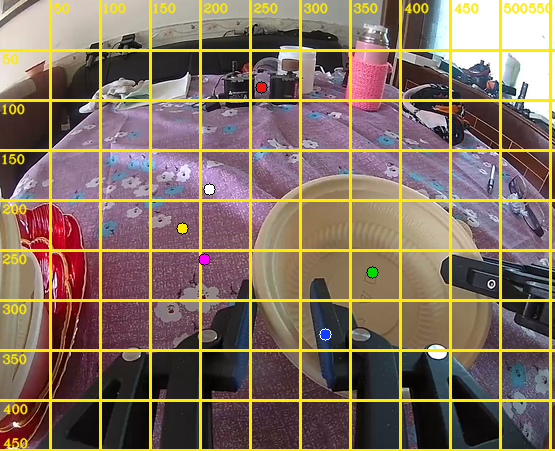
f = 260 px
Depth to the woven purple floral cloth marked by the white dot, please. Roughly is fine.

9 inches

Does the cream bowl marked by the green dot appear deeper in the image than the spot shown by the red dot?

no

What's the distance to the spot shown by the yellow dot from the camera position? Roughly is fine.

8 inches

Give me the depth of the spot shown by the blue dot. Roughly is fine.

3 inches

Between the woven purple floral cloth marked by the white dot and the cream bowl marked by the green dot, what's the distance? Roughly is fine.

6 inches

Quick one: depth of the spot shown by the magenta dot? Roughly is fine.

7 inches

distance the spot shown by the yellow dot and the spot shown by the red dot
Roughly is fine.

15 inches

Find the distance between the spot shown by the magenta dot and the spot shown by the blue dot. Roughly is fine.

5 inches

